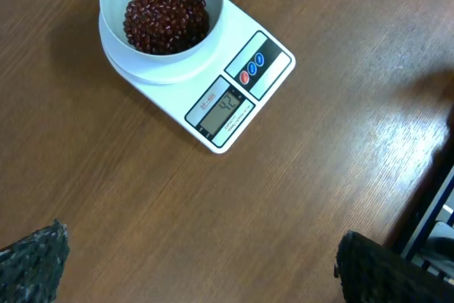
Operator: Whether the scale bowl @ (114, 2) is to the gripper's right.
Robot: no
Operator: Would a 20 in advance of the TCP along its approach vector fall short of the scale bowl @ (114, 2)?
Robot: no
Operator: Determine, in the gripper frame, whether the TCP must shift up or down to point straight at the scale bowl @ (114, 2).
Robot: up
